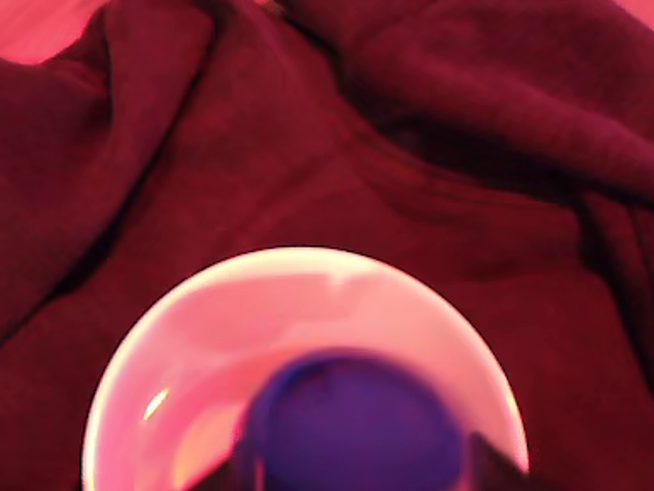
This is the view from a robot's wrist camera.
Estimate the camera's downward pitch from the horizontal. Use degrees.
About 60°.

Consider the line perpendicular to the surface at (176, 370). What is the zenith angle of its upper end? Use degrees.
About 73°.

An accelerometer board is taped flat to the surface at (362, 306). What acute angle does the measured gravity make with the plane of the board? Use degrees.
About 16°.

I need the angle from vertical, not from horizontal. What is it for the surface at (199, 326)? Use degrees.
About 14°.

